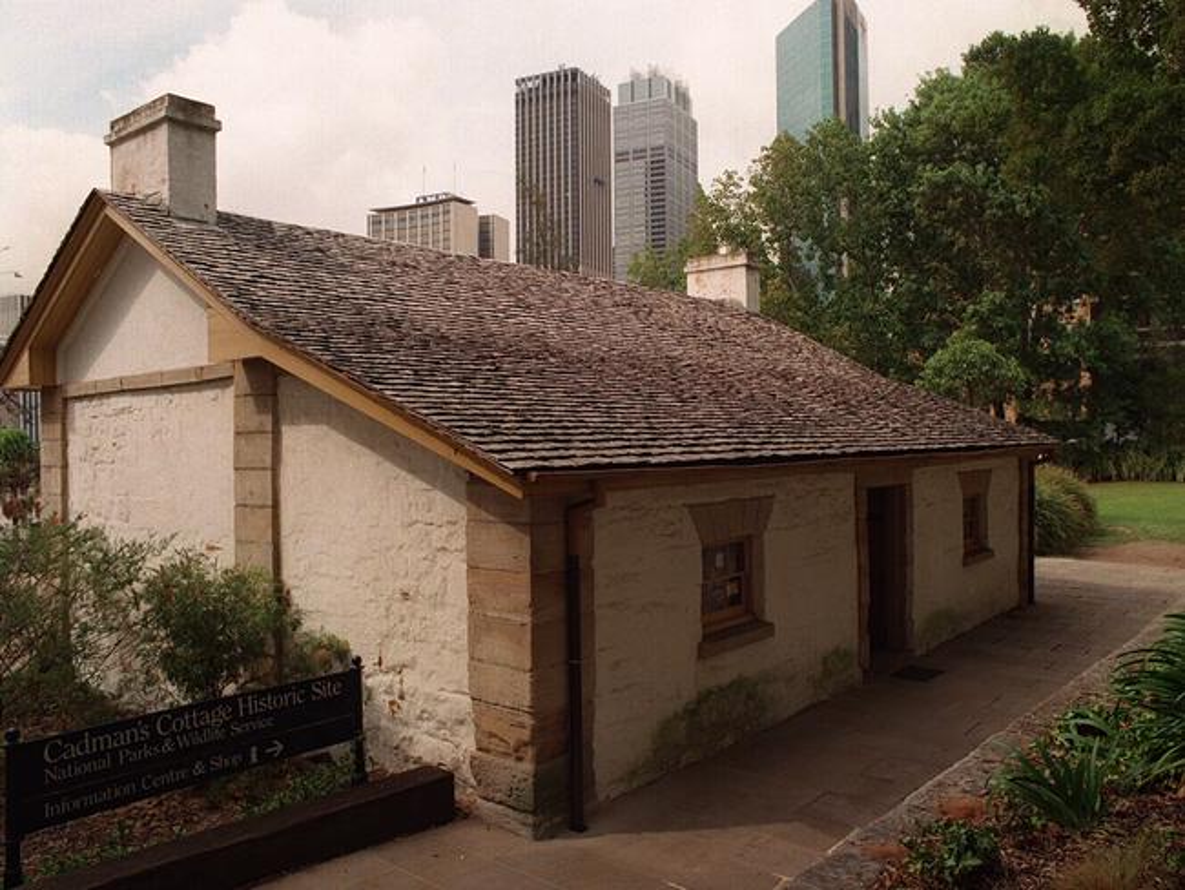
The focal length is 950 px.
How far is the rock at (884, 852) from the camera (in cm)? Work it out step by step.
Edges: (861, 851), (906, 851)
Physical size ≈ 22.7 cm
Size in the image = 906 - 861 = 45 px
Distance = focal length * physical size / size in the image = 950 * 22.7 / 45 = 479.2 cm
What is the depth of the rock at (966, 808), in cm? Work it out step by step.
Edges: (940, 808), (986, 807)
Physical size ≈ 25.7 cm
Size in the image = sqrt((986 - 940)^2 + (808 - 807)^2) = 46 px
Distance = focal length * physical size / size in the image = 950 * 25.7 / 46 = 530.8 cm
